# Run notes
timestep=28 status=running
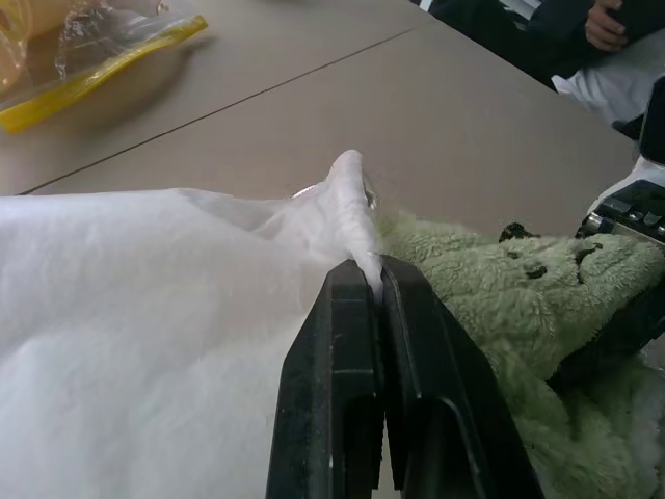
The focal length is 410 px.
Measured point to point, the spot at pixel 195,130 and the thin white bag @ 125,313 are 16.7 cm apart.
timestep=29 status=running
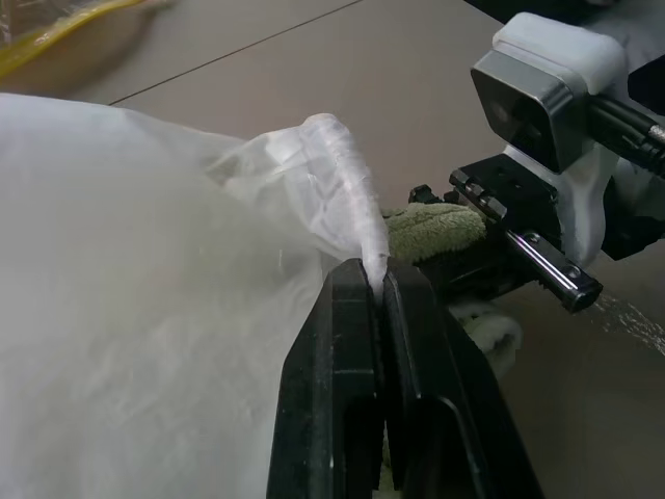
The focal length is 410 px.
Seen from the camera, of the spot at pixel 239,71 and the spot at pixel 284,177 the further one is the spot at pixel 239,71.
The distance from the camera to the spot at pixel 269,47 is 30.4 cm.
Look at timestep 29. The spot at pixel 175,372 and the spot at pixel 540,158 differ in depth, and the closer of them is the spot at pixel 175,372.
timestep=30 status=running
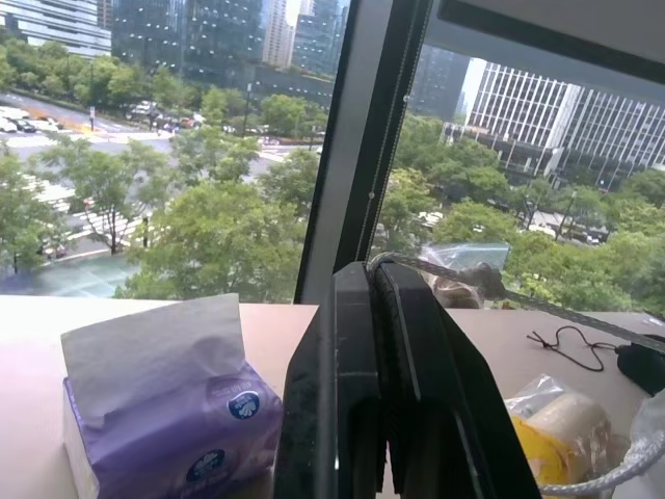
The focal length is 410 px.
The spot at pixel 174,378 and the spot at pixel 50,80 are 77.2 cm apart.
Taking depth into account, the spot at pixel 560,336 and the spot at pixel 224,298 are 52.7 cm apart.
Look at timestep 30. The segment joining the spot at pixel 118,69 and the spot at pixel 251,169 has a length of 32.2 cm.
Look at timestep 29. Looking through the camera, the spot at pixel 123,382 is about 8.7 cm away.
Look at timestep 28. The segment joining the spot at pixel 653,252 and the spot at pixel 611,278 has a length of 2.5 cm.
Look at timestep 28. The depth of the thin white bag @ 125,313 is 11.0 cm.
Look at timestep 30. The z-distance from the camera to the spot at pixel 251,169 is 92.7 cm.
